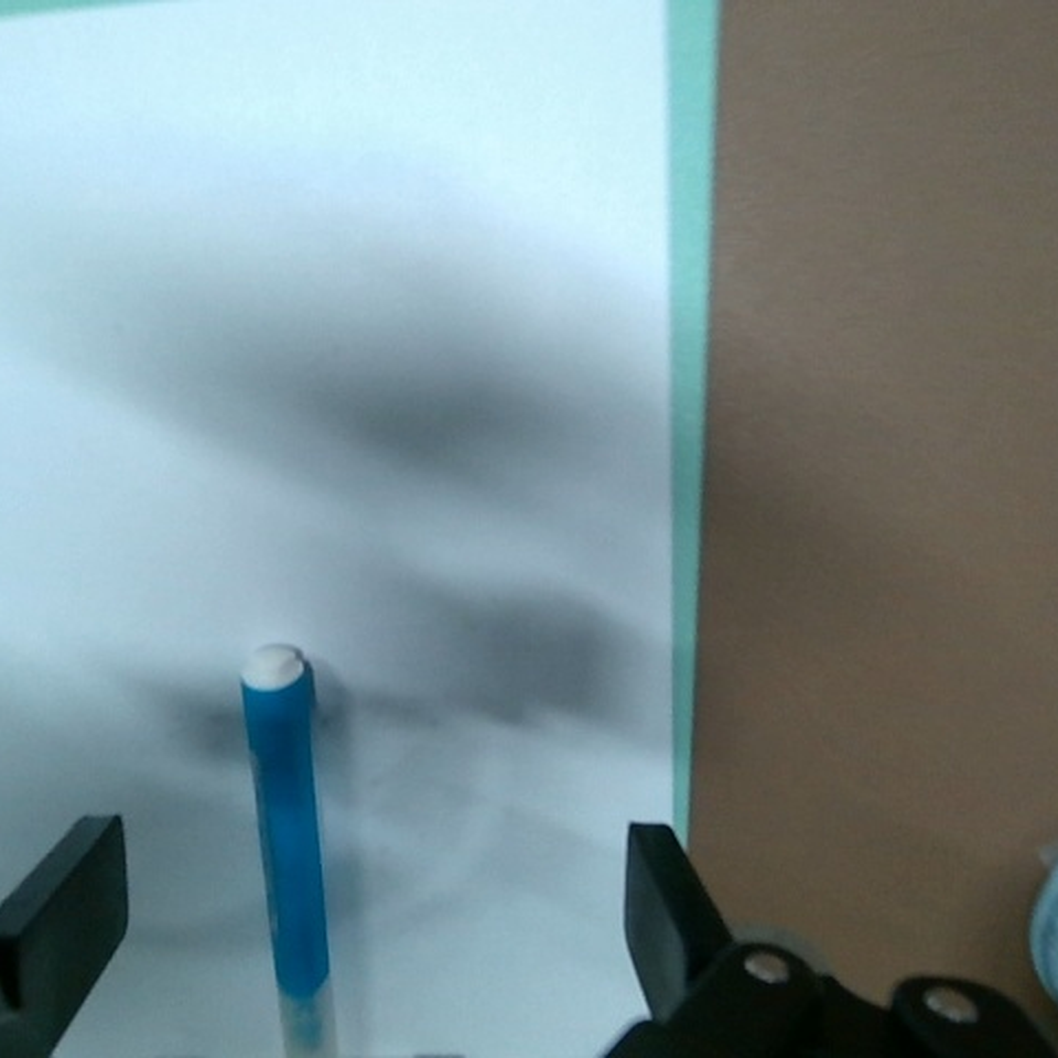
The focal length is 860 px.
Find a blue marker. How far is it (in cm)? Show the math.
Pixel: (281, 695)
Endpoints: (263, 854), (318, 850)
Apparent span = √((318 - 263)² + (854 - 850)²) = 55 px
Real span ≈ 1.4 cm
Distance from the camera = focal length · real span / apparent span = 860 · 1.4 / 55 = 21.9 cm
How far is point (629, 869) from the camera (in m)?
0.144
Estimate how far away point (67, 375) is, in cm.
19.6
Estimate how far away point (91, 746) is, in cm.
22.5
